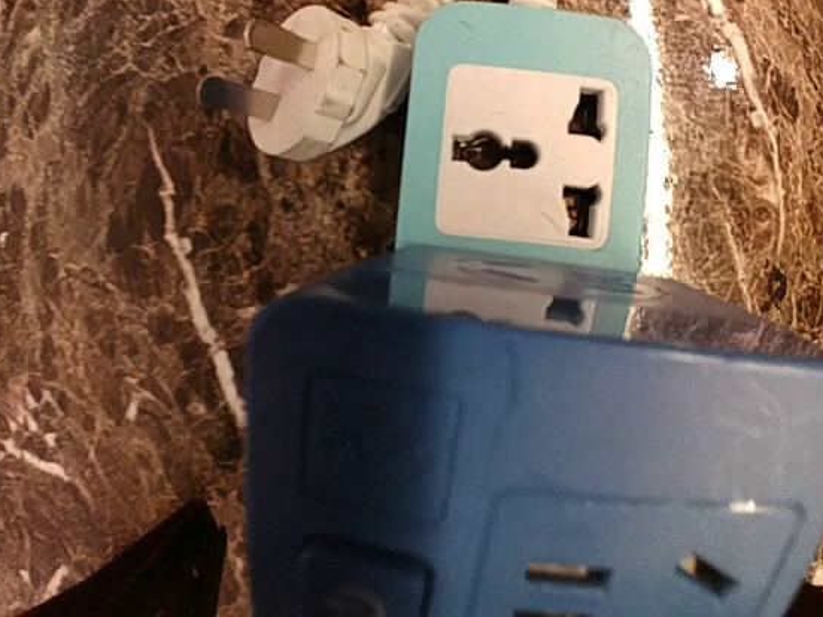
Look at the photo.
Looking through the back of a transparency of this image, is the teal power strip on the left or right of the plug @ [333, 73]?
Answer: left
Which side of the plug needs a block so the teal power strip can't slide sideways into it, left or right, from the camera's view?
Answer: right
